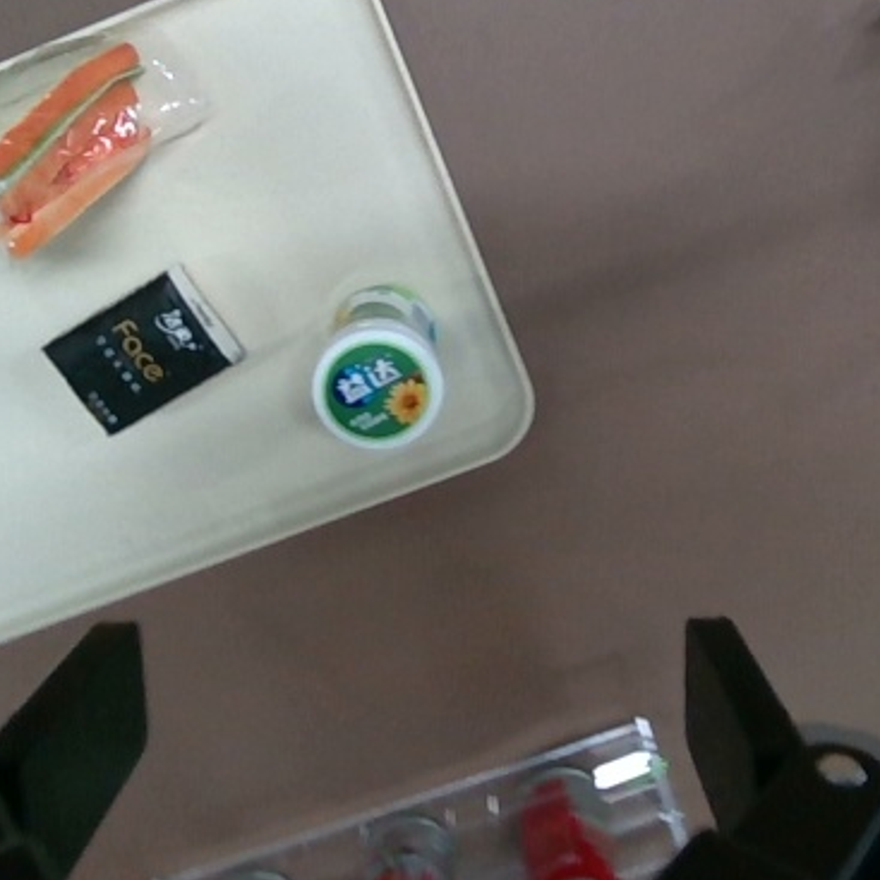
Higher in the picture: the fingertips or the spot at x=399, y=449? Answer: The spot at x=399, y=449 is higher in the picture.
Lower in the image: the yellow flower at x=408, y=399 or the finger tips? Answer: The finger tips are lower in the image.
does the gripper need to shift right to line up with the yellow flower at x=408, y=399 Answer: No.
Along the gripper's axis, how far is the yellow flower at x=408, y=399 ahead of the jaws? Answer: The yellow flower at x=408, y=399: 23.4 centimetres.
